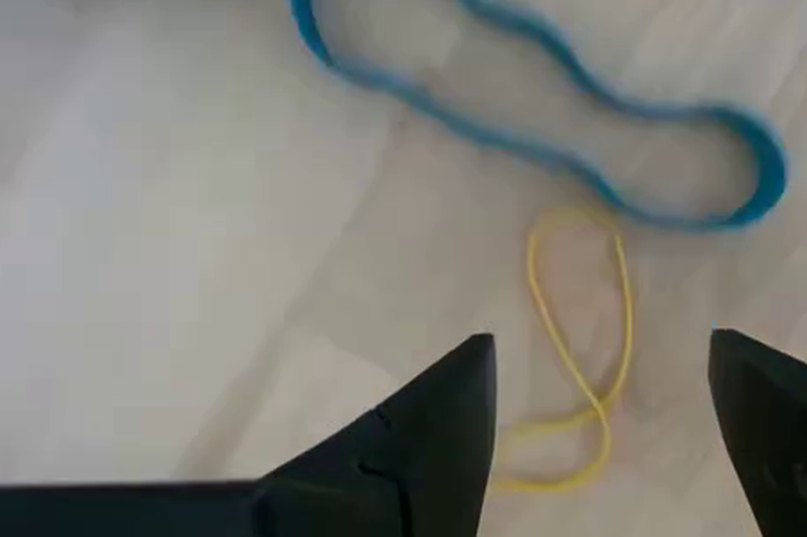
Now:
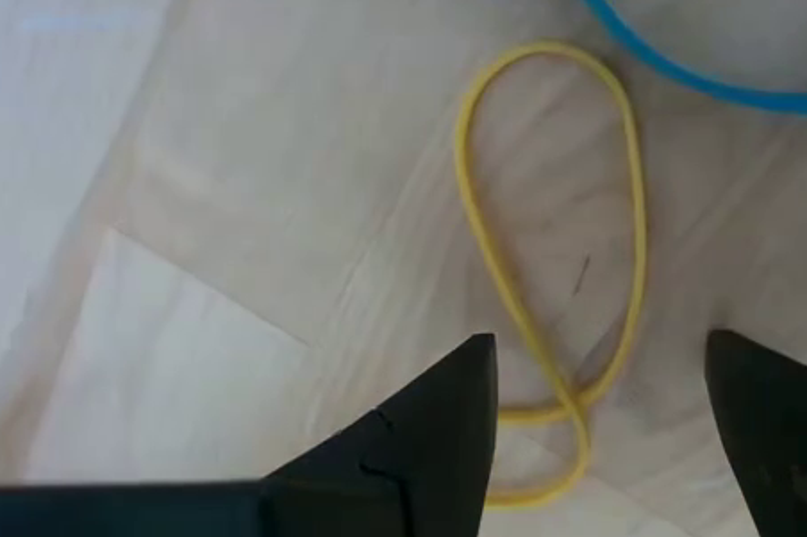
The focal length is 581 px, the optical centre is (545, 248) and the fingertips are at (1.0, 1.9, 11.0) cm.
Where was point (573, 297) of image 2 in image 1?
[593, 340]
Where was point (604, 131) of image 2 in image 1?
[604, 251]
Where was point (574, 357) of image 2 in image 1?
[595, 376]
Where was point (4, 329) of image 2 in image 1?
[213, 395]
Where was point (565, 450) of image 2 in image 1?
[592, 442]
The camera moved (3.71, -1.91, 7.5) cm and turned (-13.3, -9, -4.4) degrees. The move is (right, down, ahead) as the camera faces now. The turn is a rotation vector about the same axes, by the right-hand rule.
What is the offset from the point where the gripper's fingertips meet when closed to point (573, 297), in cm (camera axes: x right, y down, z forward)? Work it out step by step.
Same point in image 1: (593, 340)
Lens distortion: small
Corrected for the turn = (593, 340) rotated by (13.3, 9, 4.4) degrees = (684, 212)
Disparity in x = 684 - 573 = 111 px
Pixels from centre = 684 - 545 = 139 px
Depth = (focal length × move right - pixels from centre × move ahead) / disparity = (581 × 3.71 - 139 × 7.5) / 111 = (2155.51 - 1042.5) / 111 = 1113.01 / 111 = 10.0 cm
Right of the camera = (x - centre x) × depth / focal length = (573 - 545) × 10.0 / 581 = 0.5 cm
Down from the camera = (y - centre y) × depth / focal length = (297 - 248) × 10.0 / 581 = 0.8 cm
Offset = (right, down, depth) - fingertips = (0.5, 0.8, 10.0) - (1.0, 1.9, 11.0) = (-0.5, -1.1, -1.0) cm
Between the fingers? maybe
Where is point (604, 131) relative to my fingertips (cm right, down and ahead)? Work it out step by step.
Same point in image 1: (604, 251)
Lens distortion: small
Corrected for the turn = (604, 251) rotated by (13.3, 9, 4.4) degrees = (707, 120)
Disparity in x = 707 - 604 = 103 px
Pixels from centre = 707 - 545 = 162 px
Depth = (focal length × move right - pixels from centre × move ahead) / disparity = (581 × 3.71 - 162 × 7.5) / 103 = (2155.51 - 1215) / 103 = 940.51 / 103 = 9.1 cm
Right of the camera = (x - centre x) × depth / focal length = (604 - 545) × 9.1 / 581 = 0.9 cm
Down from the camera = (y - centre y) × depth / focal length = (131 - 248) × 9.1 / 581 = -1.8 cm
Offset = (right, down, depth) - fingertips = (0.9, -1.8, 9.1) - (1.0, 1.9, 11.0) = (-0.1, -3.7, -1.9) cm
Between the fingers? no
